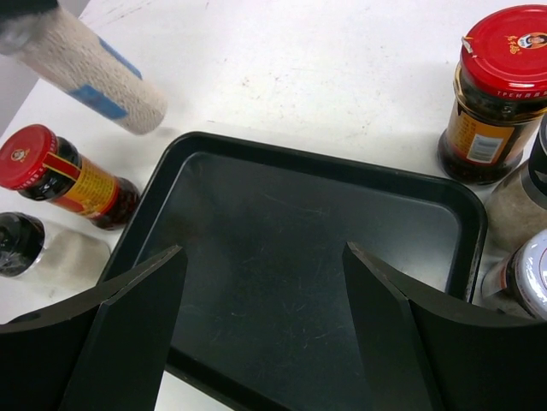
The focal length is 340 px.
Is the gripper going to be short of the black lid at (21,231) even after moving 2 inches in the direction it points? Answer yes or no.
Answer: yes
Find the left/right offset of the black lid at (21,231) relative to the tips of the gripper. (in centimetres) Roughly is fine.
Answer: left by 23
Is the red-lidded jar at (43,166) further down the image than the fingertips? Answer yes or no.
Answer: no
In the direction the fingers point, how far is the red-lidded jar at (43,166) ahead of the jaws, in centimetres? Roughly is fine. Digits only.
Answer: 14
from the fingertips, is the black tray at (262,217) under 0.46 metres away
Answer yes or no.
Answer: yes
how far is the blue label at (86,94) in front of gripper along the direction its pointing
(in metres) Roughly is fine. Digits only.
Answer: 0.19
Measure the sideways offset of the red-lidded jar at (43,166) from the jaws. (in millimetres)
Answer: left by 198
